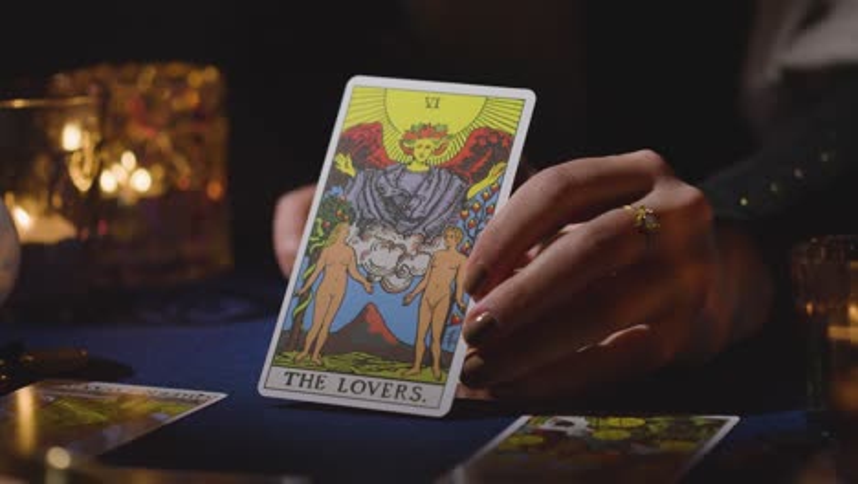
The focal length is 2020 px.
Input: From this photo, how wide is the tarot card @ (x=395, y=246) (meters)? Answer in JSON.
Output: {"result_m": 0.056}
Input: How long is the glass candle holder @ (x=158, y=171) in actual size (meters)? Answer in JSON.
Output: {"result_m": 0.103}
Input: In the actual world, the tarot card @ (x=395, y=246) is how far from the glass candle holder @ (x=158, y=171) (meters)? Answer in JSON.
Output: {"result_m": 0.265}
